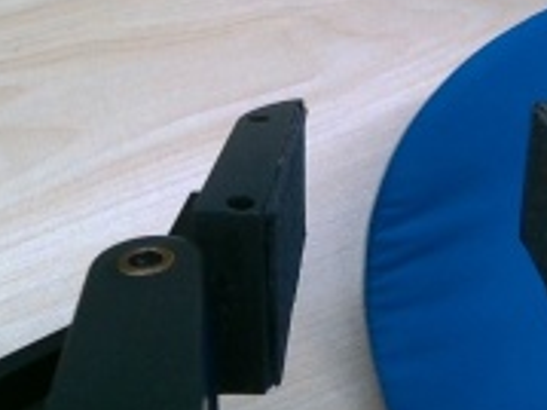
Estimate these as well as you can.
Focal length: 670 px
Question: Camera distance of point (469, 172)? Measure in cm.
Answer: 17.8cm

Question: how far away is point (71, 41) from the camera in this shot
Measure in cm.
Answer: 21.7cm

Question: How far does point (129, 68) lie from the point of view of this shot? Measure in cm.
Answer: 21.0cm

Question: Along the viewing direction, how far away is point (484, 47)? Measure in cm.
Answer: 19.2cm

